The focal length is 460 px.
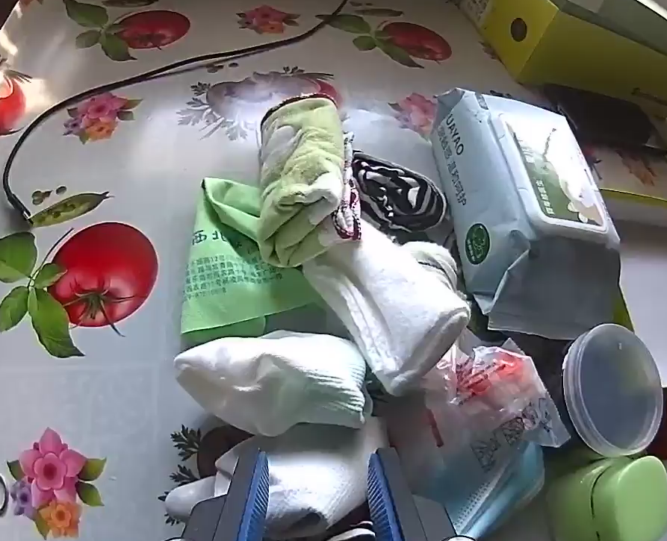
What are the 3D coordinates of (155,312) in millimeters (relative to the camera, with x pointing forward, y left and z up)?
(238, 97, -21)

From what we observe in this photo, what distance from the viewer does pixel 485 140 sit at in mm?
265

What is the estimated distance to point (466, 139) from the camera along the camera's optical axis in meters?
0.278

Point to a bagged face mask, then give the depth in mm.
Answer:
(482, 442), 197 mm

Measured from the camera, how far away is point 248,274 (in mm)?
246

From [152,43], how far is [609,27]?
1.377 ft

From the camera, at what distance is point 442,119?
1.007ft

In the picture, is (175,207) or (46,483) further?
(175,207)

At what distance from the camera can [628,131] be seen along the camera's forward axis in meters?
0.410

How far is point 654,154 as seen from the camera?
0.421m

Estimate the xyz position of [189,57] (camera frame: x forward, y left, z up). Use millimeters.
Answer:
(343, 116, 182)

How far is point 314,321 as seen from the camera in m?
0.250

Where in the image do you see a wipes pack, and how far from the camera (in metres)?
(526,203), 0.235 metres

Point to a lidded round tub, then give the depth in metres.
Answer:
(612, 401), 0.197 metres

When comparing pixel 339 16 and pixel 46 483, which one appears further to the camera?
pixel 339 16

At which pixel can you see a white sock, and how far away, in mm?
(310, 495), 157 mm

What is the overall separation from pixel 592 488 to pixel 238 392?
0.606 ft

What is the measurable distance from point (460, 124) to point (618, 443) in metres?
0.212

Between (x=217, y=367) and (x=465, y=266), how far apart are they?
0.165 metres

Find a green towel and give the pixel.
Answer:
[302, 173]

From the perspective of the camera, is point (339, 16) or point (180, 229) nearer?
point (180, 229)

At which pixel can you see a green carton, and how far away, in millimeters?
[579,24], 341 millimeters

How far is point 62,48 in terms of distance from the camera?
315mm
